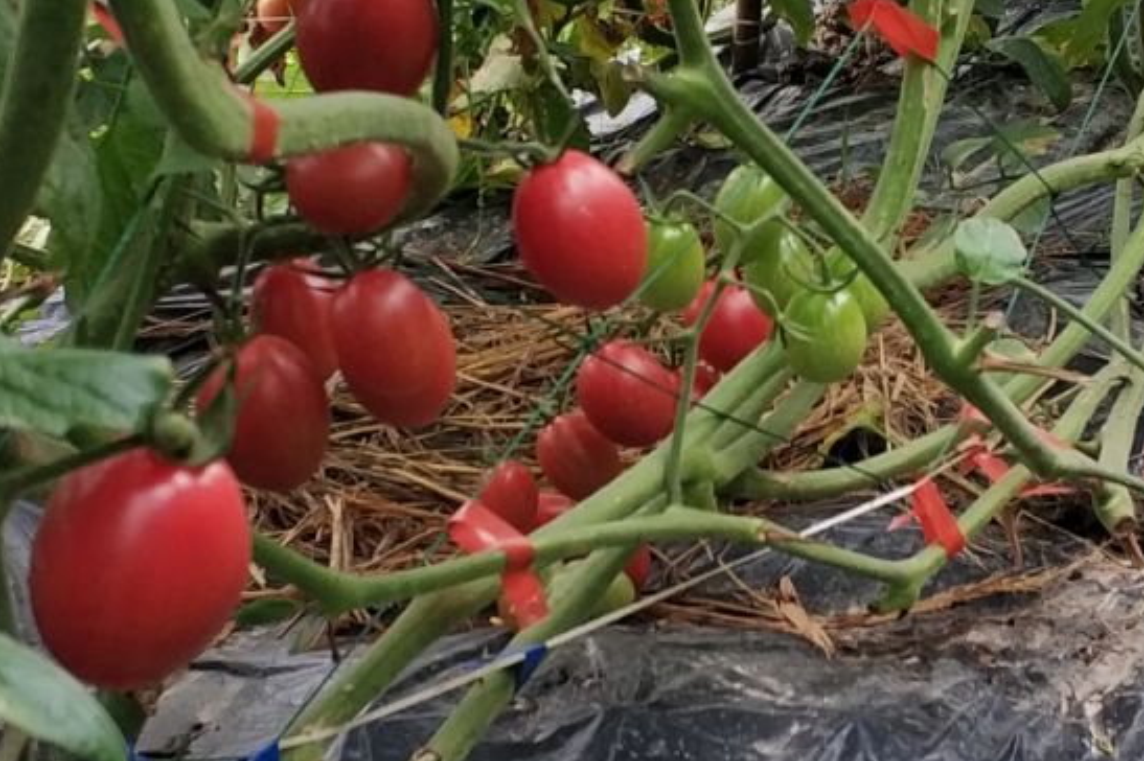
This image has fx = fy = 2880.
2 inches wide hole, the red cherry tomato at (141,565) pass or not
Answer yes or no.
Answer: yes
